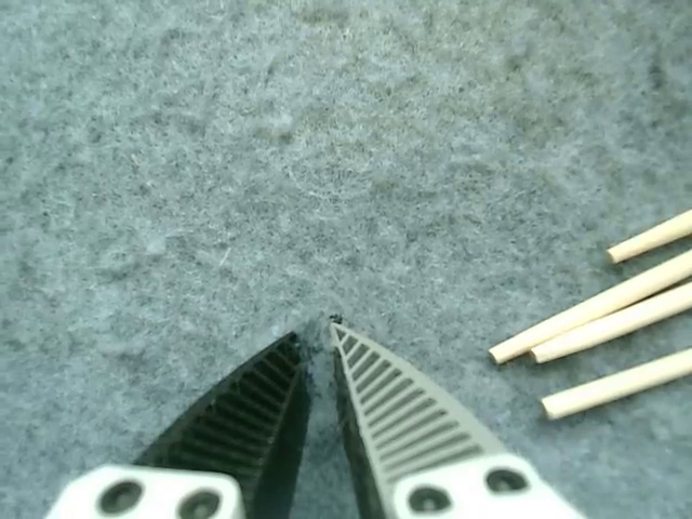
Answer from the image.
Q1. What depth would a depth sensor at the camera report for the spot at pixel column 551, row 480?
A1. Approx. 12.5 cm

Q2. How far apart, point to point, are the spot at pixel column 324, row 263 and the spot at pixel column 630, row 207?
A2. Approx. 8.1 cm

Q3. Straight-line distance, the spot at pixel column 659, row 475 to the spot at pixel column 638, row 390?
A3. Approx. 2.3 cm

Q4. From this vantage point, how far off is the spot at pixel column 582, row 301?
A4. Approx. 12.8 cm

Q5. Guess how far the spot at pixel column 423, row 224 is from the lens.
A5. Approx. 13.2 cm

Q6. Length of the straight line joining the spot at pixel column 582, row 301 and the spot at pixel column 551, row 480?
A6. Approx. 4.6 cm

Q7. Estimate the camera's range to the spot at pixel column 638, row 390.
A7. Approx. 12.3 cm

Q8. What's the camera depth reading for the spot at pixel column 630, row 207?
A8. Approx. 12.8 cm

